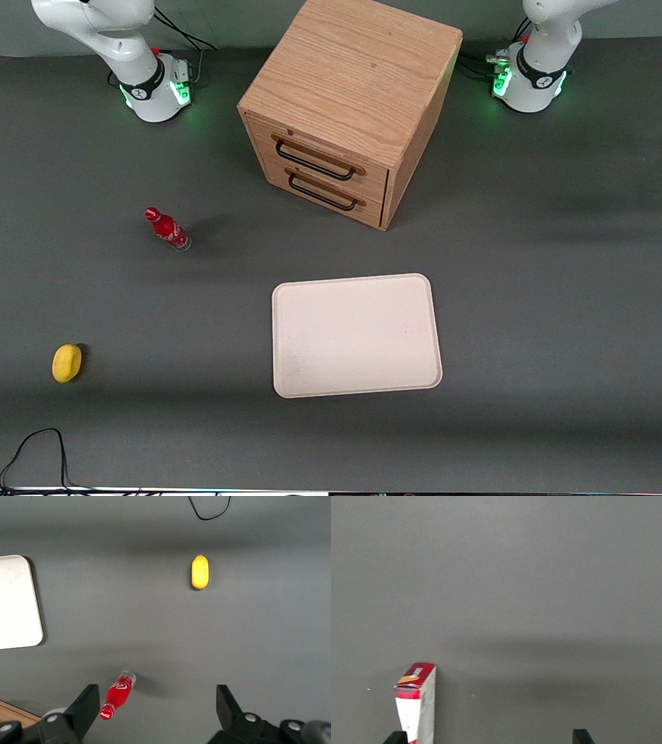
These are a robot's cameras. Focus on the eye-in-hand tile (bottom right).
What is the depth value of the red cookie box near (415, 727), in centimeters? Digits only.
44.3

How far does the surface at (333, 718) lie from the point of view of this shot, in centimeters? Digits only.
56.7

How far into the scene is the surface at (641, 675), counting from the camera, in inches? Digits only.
19.7

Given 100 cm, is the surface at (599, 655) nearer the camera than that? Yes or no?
Yes.

